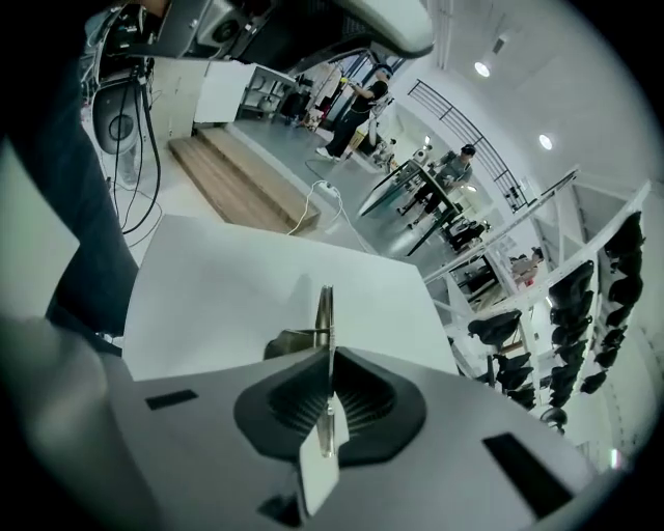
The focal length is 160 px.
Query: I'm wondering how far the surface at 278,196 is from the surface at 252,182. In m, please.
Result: 0.274 meters
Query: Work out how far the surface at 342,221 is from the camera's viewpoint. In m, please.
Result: 1.550 meters
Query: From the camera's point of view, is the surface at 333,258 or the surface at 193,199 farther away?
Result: the surface at 193,199
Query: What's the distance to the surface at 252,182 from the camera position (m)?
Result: 1.165 meters
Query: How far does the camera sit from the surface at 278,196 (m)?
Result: 1.220 meters
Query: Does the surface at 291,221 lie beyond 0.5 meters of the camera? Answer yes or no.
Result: yes
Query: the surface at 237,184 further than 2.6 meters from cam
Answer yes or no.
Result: no
